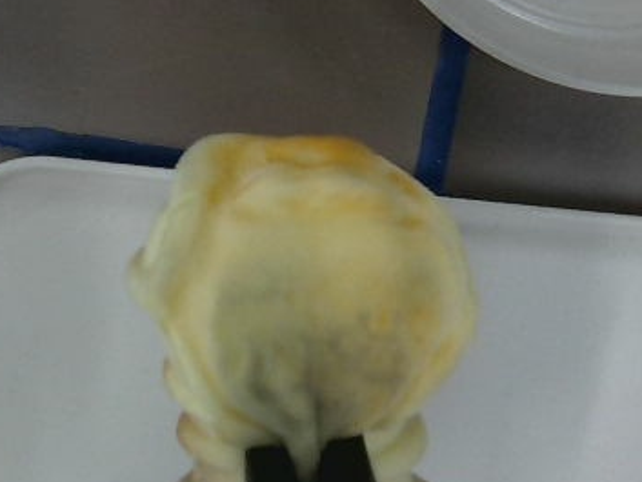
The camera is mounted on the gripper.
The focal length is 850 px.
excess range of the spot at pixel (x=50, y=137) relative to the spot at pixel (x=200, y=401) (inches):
4.3
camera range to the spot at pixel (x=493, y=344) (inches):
11.6
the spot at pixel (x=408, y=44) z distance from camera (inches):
10.6
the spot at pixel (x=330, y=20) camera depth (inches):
10.4
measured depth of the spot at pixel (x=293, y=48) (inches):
10.4
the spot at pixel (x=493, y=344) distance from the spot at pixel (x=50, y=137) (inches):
6.4
